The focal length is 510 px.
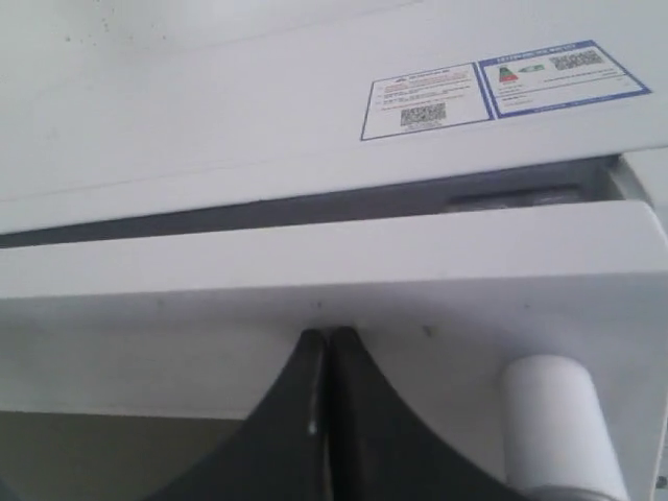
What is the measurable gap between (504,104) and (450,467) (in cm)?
14.5

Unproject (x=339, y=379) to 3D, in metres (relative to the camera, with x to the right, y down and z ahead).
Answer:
(0.001, 0.027, 0.094)

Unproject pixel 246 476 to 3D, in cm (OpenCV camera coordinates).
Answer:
(-1.0, 3.0, 6.3)

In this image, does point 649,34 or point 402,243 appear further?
point 649,34

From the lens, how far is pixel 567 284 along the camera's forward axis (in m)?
0.098

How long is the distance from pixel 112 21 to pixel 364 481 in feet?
1.562

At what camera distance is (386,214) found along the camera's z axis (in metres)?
0.158

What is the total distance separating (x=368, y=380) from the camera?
9.1cm

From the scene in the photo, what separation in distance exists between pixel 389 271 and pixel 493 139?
2.95 inches

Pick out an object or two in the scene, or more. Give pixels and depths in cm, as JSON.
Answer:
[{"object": "sticker", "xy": [496, 89], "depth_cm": 19.6}, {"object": "bar handle", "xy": [548, 418], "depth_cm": 9.4}]

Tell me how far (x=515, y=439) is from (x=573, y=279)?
3.1 cm

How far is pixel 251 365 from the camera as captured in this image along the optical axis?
0.133 m

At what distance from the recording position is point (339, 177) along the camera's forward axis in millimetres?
163

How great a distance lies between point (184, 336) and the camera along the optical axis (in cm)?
13.1

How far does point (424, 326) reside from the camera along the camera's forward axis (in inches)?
4.40

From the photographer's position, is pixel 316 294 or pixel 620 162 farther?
pixel 620 162

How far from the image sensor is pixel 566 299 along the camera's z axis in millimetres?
100

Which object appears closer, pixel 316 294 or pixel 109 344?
pixel 316 294
